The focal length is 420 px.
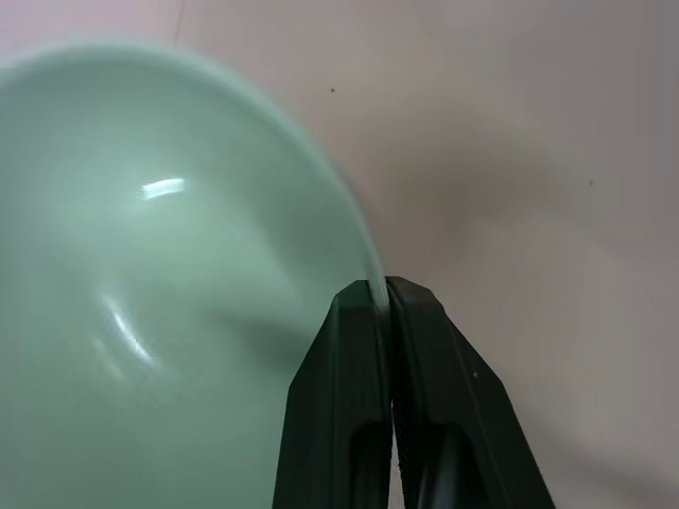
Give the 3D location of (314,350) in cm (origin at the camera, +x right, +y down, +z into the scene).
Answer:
(-0.4, 1.6, 7.2)

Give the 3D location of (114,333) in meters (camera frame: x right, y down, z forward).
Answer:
(-0.072, 0.025, 0.132)

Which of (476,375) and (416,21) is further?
(416,21)

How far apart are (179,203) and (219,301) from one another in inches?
1.25

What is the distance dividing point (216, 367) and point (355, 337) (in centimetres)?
7.5

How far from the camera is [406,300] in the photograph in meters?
0.08

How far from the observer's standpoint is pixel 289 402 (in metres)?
0.07

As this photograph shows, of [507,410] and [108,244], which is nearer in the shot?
[507,410]

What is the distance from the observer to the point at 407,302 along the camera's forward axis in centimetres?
7.6

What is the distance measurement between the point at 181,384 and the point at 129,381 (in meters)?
0.02

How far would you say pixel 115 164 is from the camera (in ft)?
0.38

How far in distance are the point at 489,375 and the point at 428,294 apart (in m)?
0.02

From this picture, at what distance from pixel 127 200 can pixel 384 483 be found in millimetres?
105

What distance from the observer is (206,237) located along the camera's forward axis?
124mm

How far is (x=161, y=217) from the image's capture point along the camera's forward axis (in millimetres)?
125

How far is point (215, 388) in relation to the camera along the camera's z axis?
0.13 meters

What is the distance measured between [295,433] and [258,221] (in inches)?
2.71

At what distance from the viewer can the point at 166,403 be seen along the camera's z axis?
0.428 ft

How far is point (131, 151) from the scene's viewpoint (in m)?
0.11

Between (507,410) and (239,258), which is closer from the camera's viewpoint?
(507,410)

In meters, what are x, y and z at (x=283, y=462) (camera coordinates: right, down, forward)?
(-0.008, 0.030, 0.059)
